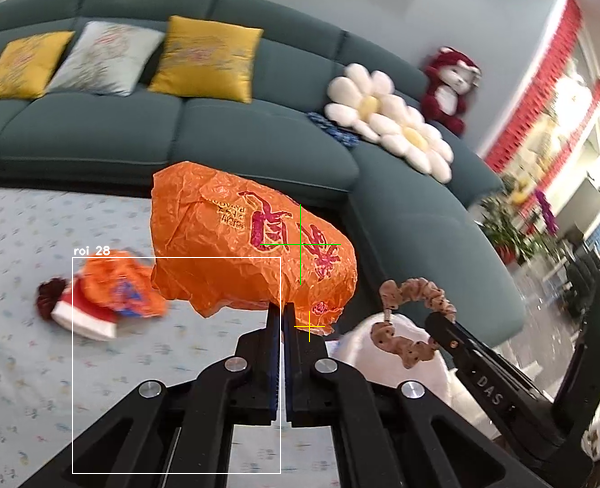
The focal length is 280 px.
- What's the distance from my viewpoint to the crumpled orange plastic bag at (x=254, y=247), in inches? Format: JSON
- {"estimate_in": 4.7}
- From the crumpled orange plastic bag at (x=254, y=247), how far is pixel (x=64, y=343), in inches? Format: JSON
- {"estimate_in": 14.0}
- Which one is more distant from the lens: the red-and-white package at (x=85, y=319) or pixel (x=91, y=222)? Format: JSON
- {"estimate": "pixel (x=91, y=222)"}
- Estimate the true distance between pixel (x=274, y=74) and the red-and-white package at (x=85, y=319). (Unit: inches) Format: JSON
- {"estimate_in": 51.2}
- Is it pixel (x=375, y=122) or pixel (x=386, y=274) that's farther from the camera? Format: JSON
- {"estimate": "pixel (x=375, y=122)"}
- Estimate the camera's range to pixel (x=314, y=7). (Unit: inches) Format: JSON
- {"estimate_in": 44.6}
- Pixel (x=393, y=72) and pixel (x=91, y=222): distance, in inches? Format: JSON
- {"estimate_in": 68.1}
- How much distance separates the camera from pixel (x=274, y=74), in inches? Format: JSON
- {"estimate_in": 46.0}
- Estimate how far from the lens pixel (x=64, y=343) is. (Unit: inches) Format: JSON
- {"estimate_in": 10.1}
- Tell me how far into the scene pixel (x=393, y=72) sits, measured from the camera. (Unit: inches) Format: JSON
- {"estimate_in": 55.7}
